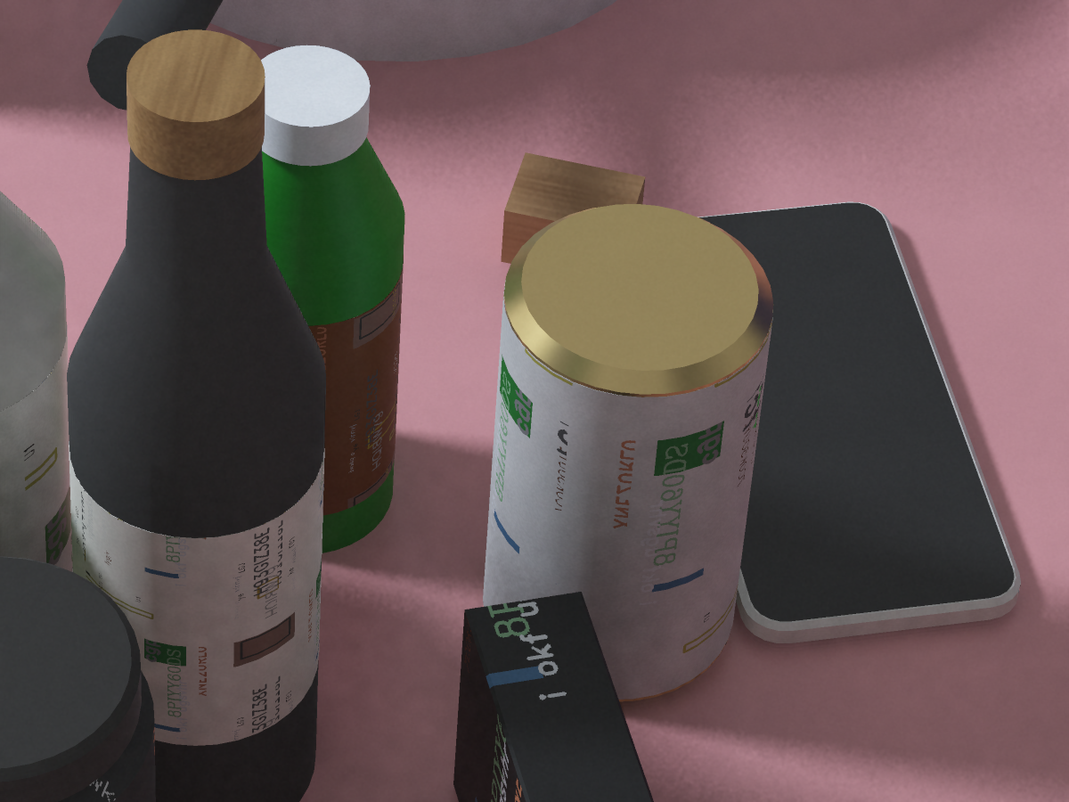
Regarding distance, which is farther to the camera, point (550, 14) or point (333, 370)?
point (550, 14)

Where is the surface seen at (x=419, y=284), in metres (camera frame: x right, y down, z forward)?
(-0.033, -0.033, 1.232)

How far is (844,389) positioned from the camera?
1.20 m

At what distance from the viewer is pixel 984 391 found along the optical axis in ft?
3.98

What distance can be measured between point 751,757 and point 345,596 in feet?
0.38

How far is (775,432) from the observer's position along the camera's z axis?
1.19m

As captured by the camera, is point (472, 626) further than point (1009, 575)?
No

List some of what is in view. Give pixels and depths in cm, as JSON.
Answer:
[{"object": "phone", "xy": [859, 446], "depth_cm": 118.6}]

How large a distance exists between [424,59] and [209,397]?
33.4 cm

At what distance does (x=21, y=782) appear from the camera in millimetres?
922

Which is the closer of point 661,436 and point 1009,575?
point 661,436

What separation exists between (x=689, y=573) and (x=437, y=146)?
223mm

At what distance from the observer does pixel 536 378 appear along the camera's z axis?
3.457 feet

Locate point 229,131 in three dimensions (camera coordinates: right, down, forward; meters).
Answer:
(-0.066, -0.058, 0.938)

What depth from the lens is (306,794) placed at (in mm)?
1102

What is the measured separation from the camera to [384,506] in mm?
1167

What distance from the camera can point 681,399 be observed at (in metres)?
1.04

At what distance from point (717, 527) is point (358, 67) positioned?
14.5 centimetres
